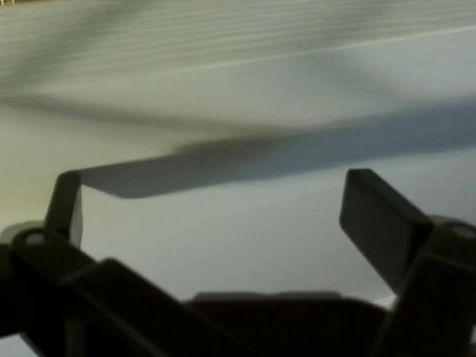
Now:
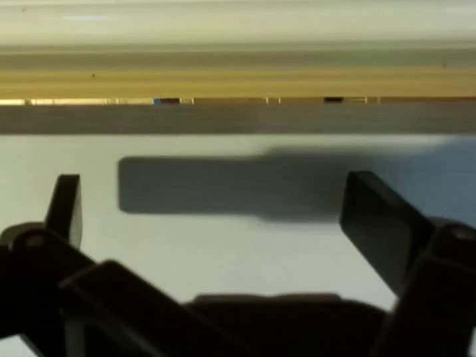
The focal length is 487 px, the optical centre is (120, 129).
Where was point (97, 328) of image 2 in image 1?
on the gripper
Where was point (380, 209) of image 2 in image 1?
on the gripper
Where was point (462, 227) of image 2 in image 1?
on the gripper
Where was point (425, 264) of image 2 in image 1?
on the gripper
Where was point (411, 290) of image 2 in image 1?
on the gripper
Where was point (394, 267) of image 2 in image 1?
on the gripper
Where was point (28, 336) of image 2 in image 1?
on the gripper
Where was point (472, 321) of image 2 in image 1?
on the gripper
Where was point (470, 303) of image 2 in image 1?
on the gripper
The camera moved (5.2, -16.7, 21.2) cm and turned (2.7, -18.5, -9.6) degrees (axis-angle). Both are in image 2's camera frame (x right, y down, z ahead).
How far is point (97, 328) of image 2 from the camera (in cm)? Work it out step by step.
Same point in image 1: it moves with the camera, so can't triangulate
Depth by eye ≈ 8.8 cm
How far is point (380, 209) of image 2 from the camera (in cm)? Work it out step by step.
Same point in image 1: it moves with the camera, so can't triangulate
Depth by eye ≈ 13.6 cm
